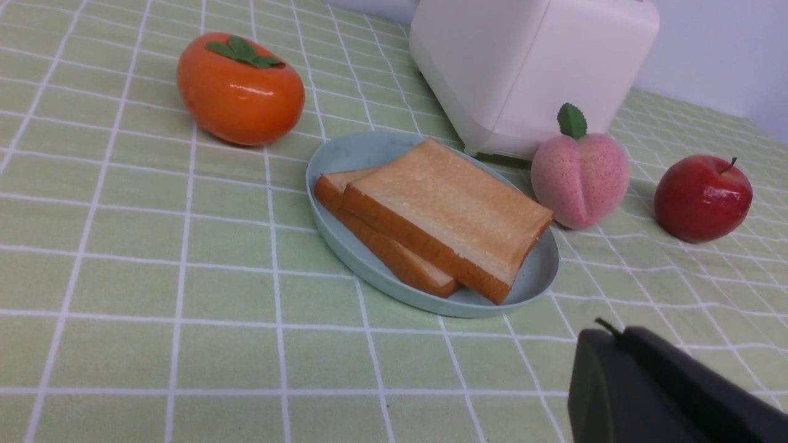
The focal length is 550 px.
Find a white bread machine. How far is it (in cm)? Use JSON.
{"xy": [529, 67], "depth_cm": 43.9}
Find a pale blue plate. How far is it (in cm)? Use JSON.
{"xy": [345, 154], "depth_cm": 41.5}
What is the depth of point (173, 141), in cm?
36.9
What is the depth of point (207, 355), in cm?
25.2
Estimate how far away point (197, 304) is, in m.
0.27
